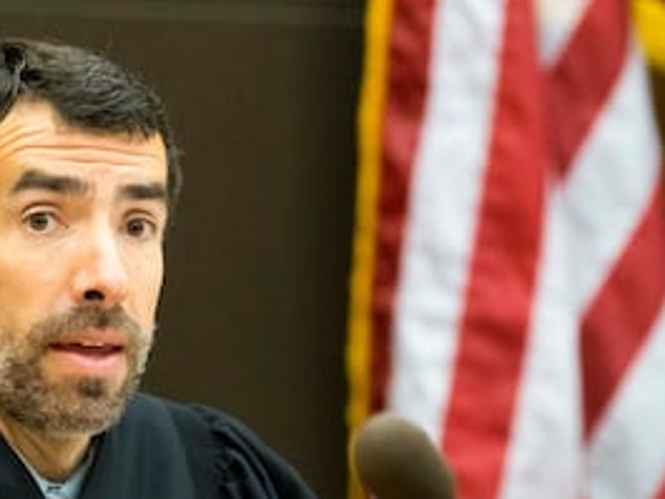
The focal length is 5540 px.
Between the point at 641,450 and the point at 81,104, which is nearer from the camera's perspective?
the point at 81,104

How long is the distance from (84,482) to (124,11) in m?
2.57

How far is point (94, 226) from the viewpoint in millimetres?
6613

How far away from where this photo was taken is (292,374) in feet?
30.8

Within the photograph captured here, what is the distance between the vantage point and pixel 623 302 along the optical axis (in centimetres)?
911

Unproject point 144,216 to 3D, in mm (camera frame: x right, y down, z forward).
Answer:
(-228, -40, 6701)

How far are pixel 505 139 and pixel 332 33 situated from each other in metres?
0.54

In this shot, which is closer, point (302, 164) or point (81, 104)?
point (81, 104)

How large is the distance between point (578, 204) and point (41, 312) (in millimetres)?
2651

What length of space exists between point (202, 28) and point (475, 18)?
0.56 m

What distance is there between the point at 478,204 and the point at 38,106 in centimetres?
238

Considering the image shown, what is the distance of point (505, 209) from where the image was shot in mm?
8978

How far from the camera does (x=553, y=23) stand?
9.12 m

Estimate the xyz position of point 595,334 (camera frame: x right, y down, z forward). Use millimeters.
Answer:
(433, 140, 9112)

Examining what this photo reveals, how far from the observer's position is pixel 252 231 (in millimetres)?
9375

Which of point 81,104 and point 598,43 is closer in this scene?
point 81,104

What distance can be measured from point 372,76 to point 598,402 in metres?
0.66

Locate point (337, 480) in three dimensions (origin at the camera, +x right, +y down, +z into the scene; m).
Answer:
(0.01, 0.39, 9.33)

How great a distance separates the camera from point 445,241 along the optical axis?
895 centimetres

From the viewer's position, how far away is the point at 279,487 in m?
6.95

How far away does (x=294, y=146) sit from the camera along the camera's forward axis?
938 cm
